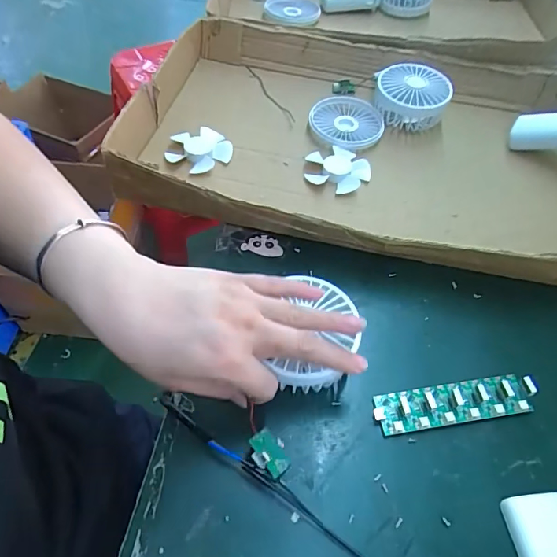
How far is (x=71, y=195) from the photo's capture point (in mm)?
312

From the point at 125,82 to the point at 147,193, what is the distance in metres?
0.762

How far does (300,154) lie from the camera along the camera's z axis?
0.504m

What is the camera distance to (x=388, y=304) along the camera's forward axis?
15.56 inches

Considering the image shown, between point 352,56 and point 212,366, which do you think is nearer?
point 212,366

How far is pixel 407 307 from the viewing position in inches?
15.44

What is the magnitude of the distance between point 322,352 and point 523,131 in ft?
1.316

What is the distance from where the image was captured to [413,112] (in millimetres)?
510

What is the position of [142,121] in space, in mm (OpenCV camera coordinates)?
(-150, -172, 483)

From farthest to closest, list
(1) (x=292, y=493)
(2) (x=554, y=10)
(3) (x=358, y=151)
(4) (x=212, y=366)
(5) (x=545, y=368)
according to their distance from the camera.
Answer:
1. (2) (x=554, y=10)
2. (3) (x=358, y=151)
3. (5) (x=545, y=368)
4. (1) (x=292, y=493)
5. (4) (x=212, y=366)

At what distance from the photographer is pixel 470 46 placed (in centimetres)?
58.1

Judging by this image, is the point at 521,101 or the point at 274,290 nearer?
the point at 274,290

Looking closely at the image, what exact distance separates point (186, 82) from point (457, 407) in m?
0.506

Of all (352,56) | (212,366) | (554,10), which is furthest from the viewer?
(554,10)

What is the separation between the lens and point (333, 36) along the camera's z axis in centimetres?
56.4

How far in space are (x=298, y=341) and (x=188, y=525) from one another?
0.457 ft

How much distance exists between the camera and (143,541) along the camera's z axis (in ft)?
0.915

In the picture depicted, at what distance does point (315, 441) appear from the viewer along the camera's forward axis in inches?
12.57

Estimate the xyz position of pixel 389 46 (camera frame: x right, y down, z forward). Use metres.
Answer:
(0.142, -0.298, 0.566)

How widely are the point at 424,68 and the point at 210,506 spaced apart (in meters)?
0.529

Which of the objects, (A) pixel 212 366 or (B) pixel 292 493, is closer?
(A) pixel 212 366

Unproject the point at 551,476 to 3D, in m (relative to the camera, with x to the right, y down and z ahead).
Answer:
(0.193, 0.140, 0.311)

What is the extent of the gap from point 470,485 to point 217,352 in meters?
0.200
